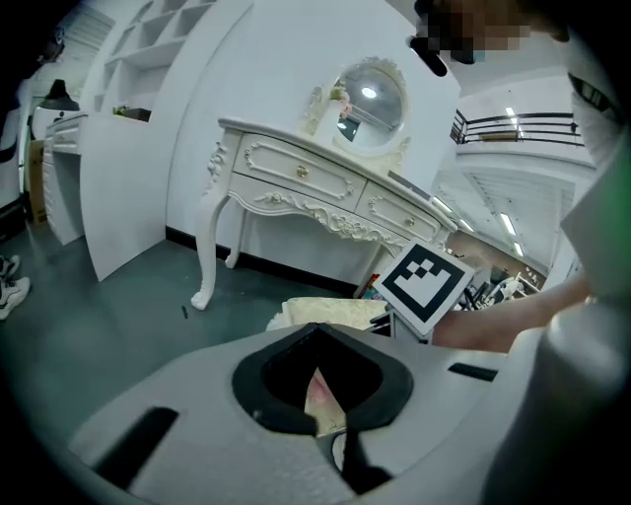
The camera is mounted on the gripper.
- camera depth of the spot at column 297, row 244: 0.95 metres
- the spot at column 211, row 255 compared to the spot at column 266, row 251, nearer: the spot at column 211, row 255
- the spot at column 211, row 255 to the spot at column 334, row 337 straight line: 0.58 metres
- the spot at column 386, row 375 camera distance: 0.05 metres
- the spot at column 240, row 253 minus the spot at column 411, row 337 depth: 0.84 metres
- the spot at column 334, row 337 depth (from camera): 0.08 metres
